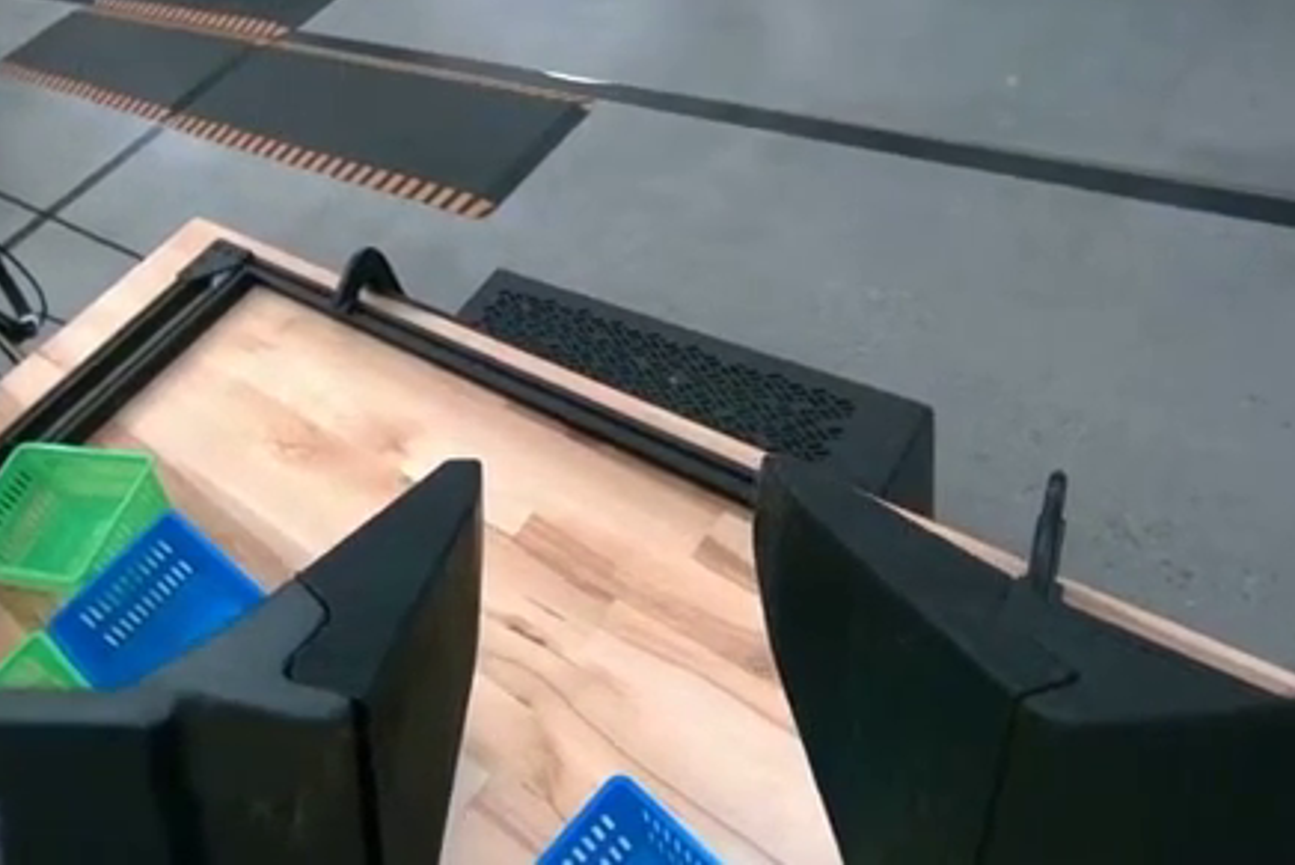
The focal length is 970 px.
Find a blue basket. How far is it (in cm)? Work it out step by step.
Location: (173, 593)
Opposite edges: (80, 673), (218, 552)
Apparent size = sqrt((218 - 80)**2 + (673 - 552)**2) = 184 px
Actual size ~ 12.6 cm
Depth = focal length * actual size / apparent size = 970 * 12.6 / 184 = 66.4 cm
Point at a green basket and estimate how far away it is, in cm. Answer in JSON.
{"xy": [75, 497], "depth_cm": 81.6}
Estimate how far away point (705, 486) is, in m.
0.661
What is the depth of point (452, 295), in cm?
234.8
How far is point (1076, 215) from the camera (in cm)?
193.4
